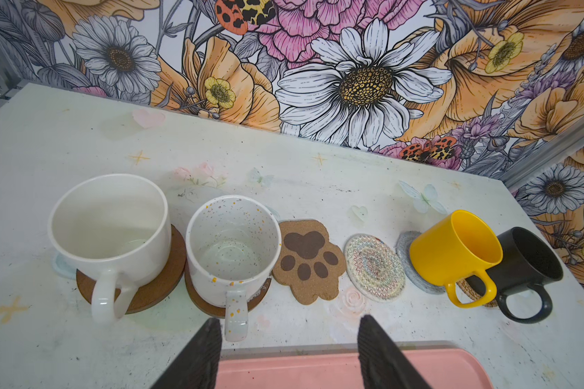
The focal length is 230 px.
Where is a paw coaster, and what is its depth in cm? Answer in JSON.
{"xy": [305, 260], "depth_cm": 34.0}
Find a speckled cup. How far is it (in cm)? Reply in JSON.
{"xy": [231, 242], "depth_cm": 30.7}
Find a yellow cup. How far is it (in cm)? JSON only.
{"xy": [455, 250], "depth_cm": 31.9}
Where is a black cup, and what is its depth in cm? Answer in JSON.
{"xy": [527, 264], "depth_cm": 33.2}
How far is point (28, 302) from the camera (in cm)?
23.2
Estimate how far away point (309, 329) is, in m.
0.295
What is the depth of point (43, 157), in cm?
32.3
